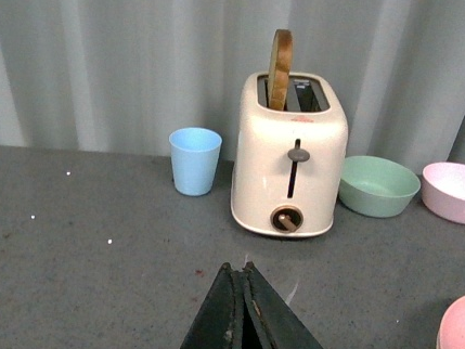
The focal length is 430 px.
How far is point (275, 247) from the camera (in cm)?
55.6
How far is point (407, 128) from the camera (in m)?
0.70
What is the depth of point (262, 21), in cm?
63.5
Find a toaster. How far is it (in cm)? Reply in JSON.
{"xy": [291, 149], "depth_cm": 49.0}
